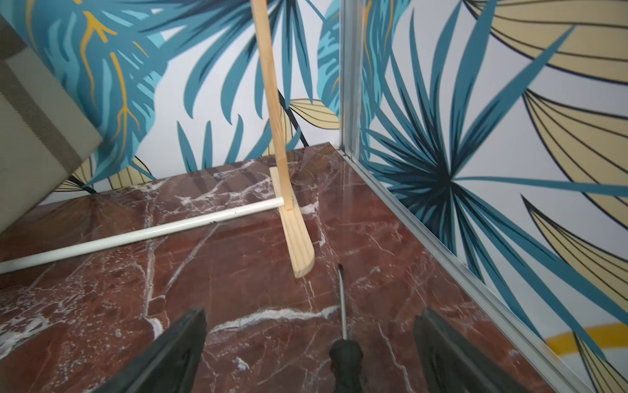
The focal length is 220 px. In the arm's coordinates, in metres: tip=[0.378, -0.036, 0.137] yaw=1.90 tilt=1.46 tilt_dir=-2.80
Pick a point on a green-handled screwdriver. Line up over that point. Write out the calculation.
Green-handled screwdriver: at (345, 352)
Going straight down, the gripper lands: below the image
Offset right in the image ≈ 0.020 m
Offset up in the image ≈ 0.030 m
Image right, in the arm's axes = (cos(yaw), sin(yaw)) = (cos(1.90), sin(1.90)) = (-0.323, 0.946)
Image up, in the arm's axes = (-sin(yaw), cos(yaw)) = (-0.946, -0.323)
Move = offset right × image right + offset up × image up = 0.020 × (-0.323, 0.946) + 0.030 × (-0.946, -0.323) = (-0.035, 0.009) m
Goal = tip + move = (0.378, -0.036) + (-0.035, 0.009) = (0.343, -0.027) m
Distance to move = √((-0.035)² + 0.009²) = 0.036 m
Lined up before the move (within 0.02 m)? 0.036 ≥ 0.02, so no
